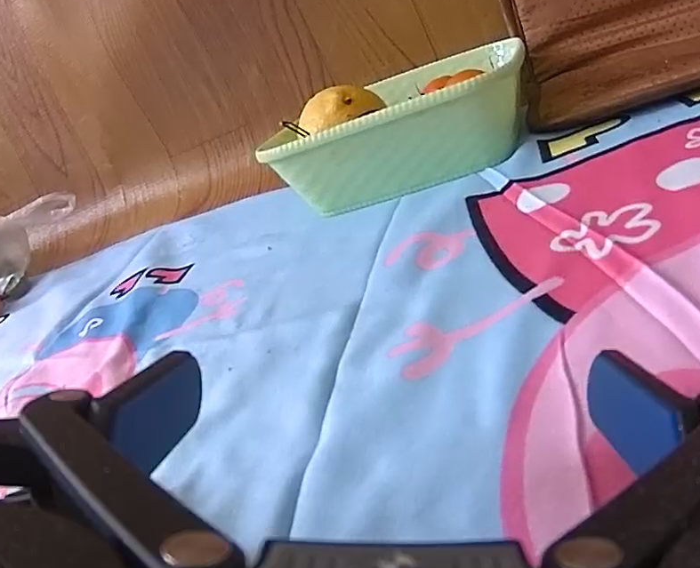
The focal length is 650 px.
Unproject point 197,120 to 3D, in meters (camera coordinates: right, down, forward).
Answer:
(-0.139, -0.145, 0.576)

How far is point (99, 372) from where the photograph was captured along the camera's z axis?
0.33m

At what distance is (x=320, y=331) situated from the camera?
0.28m

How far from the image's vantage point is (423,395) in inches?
8.18

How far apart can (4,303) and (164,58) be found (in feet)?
0.92

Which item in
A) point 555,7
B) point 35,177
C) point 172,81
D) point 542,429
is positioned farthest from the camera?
point 35,177

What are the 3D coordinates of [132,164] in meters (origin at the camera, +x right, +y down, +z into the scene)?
(-0.212, -0.112, 0.614)

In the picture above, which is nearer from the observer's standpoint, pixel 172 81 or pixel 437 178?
pixel 437 178

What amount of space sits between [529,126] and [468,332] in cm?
20.7

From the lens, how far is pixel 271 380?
0.26 metres

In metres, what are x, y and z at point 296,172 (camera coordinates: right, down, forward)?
(-0.032, -0.067, 0.393)

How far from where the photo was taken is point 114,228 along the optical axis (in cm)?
62.2

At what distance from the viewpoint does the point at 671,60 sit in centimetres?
36.8

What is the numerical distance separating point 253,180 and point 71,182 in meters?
0.22

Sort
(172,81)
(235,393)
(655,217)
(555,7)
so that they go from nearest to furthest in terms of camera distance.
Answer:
(655,217)
(235,393)
(555,7)
(172,81)

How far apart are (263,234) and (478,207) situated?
161 millimetres

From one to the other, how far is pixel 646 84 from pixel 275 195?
28.4 centimetres

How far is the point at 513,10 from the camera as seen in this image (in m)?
0.47

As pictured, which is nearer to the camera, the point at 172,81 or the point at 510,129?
the point at 510,129

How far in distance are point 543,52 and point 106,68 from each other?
1.268ft

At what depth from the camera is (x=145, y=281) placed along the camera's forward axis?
42.8 centimetres

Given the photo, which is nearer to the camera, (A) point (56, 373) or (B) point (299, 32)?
(A) point (56, 373)

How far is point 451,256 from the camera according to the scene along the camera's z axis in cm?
28.5
